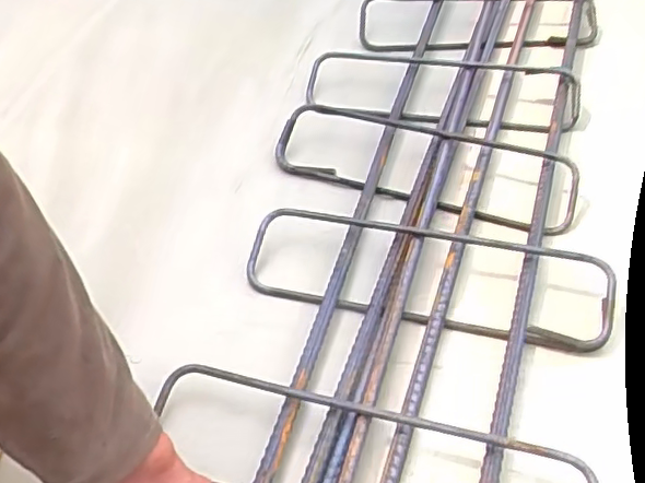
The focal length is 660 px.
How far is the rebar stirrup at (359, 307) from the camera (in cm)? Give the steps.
Opposite edges: (252, 241), (614, 310)
True size ≈ 31.1 cm
Apparent size = √((614 − 252)² + (310 − 241)²) = 369 px
Depth = focal length × true size / apparent size = 660 × 31.1 / 369 = 55.6 cm
